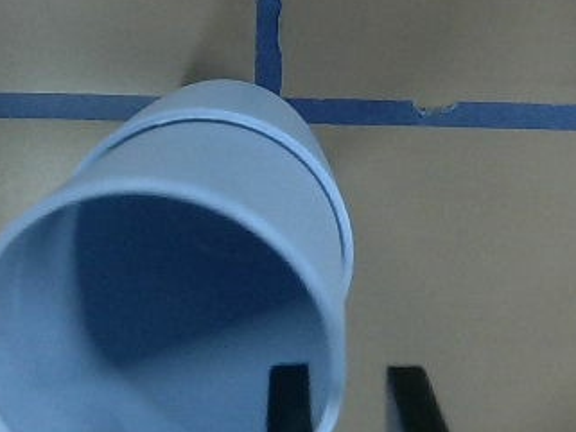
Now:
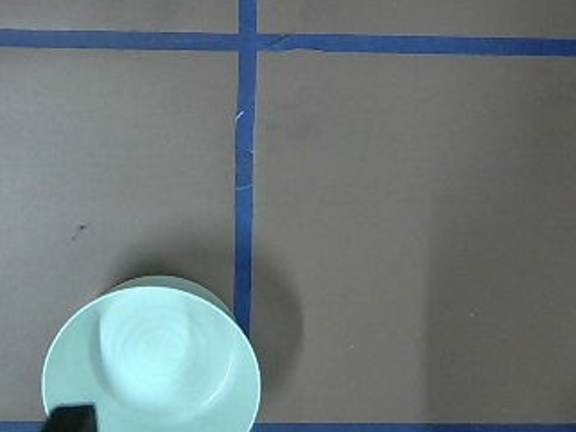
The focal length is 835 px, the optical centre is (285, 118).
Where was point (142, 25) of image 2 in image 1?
out of view
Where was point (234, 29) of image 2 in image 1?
out of view
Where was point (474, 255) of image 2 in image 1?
out of view
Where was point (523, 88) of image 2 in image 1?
out of view
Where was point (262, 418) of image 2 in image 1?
out of view
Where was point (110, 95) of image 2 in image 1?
out of view
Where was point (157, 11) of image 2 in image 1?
out of view
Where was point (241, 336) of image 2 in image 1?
out of view
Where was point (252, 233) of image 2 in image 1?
out of view
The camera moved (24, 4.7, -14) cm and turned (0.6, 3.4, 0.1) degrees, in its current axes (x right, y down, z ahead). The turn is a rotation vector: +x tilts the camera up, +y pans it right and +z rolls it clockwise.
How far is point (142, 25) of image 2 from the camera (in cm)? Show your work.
In image 1: out of view, so can't triangulate
Depth ≈ 45.9 cm
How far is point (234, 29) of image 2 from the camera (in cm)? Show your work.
In image 1: out of view, so can't triangulate
Depth ≈ 46.0 cm
